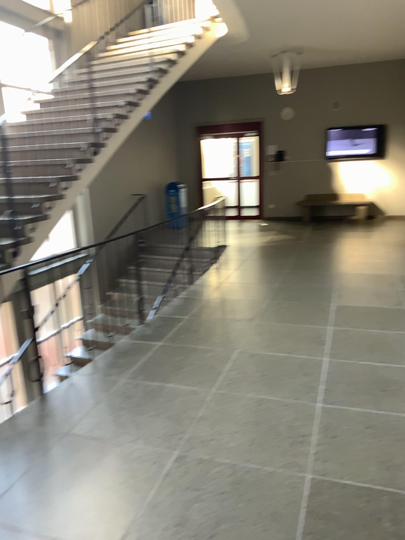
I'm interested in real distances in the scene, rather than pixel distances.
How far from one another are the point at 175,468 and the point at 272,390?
0.96m

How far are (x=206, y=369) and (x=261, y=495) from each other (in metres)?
1.34

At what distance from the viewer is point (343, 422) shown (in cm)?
260

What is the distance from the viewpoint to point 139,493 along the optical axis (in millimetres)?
2111

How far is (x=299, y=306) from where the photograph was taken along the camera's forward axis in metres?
4.68

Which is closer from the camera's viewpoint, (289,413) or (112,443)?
(112,443)

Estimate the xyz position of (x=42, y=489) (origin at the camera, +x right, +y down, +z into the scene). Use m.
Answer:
(-0.78, 1.07, 2.17)

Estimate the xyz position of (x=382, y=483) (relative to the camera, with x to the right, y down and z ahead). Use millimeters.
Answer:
(842, 1013, 2117)

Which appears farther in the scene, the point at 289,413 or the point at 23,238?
the point at 23,238

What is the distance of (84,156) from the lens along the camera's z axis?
473cm

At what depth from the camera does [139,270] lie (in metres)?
4.68

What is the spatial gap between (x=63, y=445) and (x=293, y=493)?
1276mm

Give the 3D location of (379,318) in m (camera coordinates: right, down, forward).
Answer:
(1.65, 0.47, 4.21)

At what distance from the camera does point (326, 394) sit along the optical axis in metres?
2.91

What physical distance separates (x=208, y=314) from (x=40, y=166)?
2286 millimetres

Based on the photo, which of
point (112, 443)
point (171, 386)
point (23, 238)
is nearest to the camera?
point (112, 443)

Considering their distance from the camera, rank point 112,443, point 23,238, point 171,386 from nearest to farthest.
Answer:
1. point 112,443
2. point 171,386
3. point 23,238

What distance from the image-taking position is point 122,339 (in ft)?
12.9

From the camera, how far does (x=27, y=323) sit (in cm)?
299

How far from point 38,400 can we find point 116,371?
60 centimetres

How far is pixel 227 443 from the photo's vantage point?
2465mm

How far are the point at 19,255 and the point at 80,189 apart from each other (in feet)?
4.02
